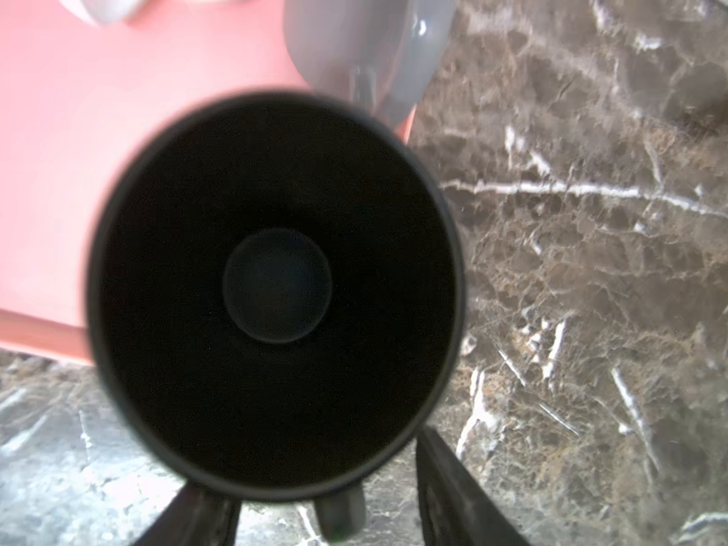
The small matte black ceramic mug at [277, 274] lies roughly 0.088 meters from the fingertips.
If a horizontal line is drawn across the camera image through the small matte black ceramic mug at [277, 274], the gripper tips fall below it.
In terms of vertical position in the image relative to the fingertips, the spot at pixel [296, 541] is further down.
